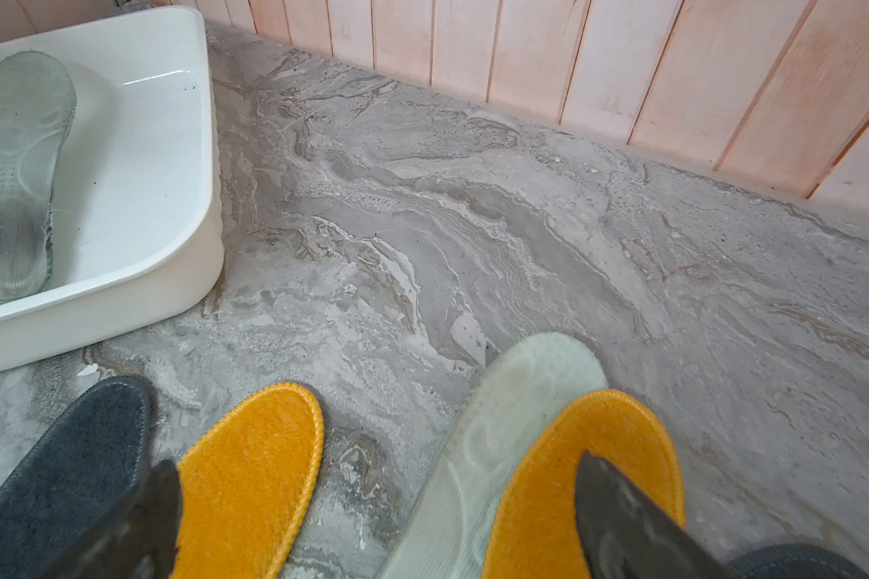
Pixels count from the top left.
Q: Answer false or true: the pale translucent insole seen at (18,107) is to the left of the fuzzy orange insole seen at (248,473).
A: True
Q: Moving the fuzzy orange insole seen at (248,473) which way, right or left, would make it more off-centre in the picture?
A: Left
